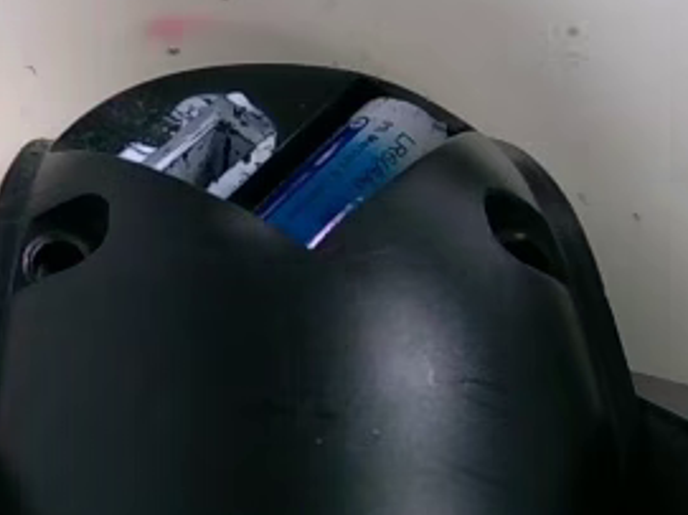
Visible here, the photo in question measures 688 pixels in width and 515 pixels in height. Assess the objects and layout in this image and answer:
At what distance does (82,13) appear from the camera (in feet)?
0.476

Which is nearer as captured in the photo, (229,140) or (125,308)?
(125,308)

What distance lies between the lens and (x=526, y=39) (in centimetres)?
15.5

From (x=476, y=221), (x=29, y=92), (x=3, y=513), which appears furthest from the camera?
(x=29, y=92)

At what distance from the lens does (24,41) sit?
0.140m

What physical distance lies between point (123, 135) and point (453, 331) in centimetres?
4.1

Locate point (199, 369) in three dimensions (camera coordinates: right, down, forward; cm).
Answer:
(-1.2, 0.9, 7.9)

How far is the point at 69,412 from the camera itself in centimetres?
7.7

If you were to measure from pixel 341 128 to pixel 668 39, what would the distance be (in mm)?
76

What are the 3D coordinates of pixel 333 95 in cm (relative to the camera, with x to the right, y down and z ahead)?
(-0.1, -1.7, 10.9)

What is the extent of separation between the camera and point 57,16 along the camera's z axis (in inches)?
5.67

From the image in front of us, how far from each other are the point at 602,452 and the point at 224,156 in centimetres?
4.5

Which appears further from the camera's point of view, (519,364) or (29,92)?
(29,92)

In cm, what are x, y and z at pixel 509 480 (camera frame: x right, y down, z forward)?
(1.3, 1.7, 7.9)

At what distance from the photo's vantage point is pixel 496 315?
3.43 inches

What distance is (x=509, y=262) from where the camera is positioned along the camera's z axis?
0.300 ft

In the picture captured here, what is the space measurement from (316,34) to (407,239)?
69 mm

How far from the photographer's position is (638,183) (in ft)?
0.465

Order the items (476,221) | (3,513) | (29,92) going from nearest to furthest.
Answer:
(3,513) → (476,221) → (29,92)

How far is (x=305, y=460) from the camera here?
0.077m

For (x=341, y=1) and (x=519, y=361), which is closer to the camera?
(x=519, y=361)

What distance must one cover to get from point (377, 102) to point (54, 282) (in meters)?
0.043
